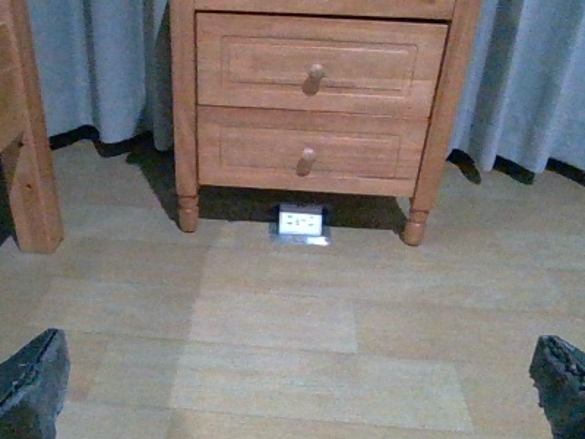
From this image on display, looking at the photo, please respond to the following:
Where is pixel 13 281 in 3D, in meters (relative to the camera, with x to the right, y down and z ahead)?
(-0.453, 0.101, 0.912)

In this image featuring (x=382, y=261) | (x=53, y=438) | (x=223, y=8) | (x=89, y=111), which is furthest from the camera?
(x=89, y=111)

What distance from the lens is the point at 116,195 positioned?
3.869 ft

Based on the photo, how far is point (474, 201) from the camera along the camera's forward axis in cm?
125.9

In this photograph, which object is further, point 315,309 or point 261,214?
point 261,214

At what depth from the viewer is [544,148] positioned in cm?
127.2

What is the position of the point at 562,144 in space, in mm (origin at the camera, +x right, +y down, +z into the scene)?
(586, -164, 1322)

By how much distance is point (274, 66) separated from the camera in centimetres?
90.6

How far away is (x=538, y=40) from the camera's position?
1187 mm

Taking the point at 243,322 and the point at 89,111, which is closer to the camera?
the point at 243,322

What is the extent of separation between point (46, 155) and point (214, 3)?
0.353 meters

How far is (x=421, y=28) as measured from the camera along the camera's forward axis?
0.876 metres

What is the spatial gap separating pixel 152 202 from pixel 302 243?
322 millimetres

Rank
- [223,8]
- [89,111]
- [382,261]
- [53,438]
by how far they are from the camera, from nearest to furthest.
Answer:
[53,438], [223,8], [382,261], [89,111]

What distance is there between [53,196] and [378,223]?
23.73 inches

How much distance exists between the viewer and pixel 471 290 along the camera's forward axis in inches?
38.98

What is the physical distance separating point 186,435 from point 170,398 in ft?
0.208

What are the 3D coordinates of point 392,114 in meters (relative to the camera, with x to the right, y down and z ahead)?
(0.156, -0.165, 0.942)

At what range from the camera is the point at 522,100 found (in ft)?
4.131

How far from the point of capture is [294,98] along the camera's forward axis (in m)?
0.932

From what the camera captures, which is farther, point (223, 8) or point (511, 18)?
point (511, 18)

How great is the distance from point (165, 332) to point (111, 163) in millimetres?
592

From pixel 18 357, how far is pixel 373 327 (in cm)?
83.6
